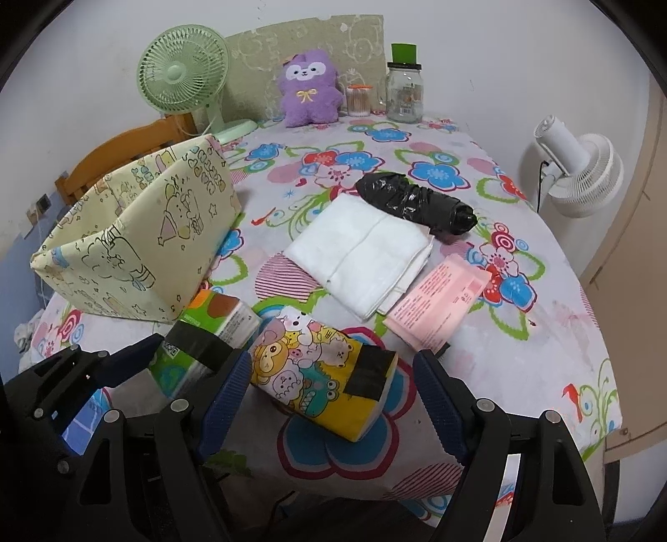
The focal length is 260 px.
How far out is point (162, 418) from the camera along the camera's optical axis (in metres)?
0.062

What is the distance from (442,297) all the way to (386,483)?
0.121m

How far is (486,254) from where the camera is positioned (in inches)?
7.71

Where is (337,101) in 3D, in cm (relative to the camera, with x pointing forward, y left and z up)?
(45.8, -1.2, 40.3)

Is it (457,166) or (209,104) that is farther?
(209,104)

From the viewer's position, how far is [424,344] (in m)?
0.146

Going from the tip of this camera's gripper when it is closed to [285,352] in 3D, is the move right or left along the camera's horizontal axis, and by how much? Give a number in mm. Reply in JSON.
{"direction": "left", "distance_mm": 25}

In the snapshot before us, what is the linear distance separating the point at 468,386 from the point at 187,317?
176 millimetres

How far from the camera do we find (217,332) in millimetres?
129

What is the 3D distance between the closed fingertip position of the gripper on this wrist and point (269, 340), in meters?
0.037

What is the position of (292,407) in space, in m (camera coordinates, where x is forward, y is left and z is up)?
(0.114, 0.019, -0.059)

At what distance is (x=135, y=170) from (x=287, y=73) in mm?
431

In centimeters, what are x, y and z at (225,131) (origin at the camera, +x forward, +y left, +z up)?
(49.4, 25.3, 36.7)

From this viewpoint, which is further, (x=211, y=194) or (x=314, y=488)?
(x=211, y=194)

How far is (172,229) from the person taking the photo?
0.156 m

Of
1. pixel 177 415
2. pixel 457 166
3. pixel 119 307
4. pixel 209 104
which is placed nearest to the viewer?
pixel 177 415

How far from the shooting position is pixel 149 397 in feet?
0.452

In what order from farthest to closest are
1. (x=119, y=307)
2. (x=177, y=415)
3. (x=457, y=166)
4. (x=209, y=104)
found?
(x=209, y=104) → (x=457, y=166) → (x=119, y=307) → (x=177, y=415)

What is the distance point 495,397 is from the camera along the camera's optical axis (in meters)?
0.121

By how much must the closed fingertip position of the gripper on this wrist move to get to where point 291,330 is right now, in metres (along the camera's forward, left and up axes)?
(0.011, 0.023, 0.011)

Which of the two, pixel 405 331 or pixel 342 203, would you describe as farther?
pixel 342 203

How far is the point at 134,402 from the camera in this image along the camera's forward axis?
0.135m

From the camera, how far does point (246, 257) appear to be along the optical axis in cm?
21.9

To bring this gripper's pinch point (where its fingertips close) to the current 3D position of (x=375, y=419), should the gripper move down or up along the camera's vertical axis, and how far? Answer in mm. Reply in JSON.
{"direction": "down", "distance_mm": 31}

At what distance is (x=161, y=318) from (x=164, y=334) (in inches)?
0.62

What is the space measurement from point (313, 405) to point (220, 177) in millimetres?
214

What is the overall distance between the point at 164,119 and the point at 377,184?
2.453ft
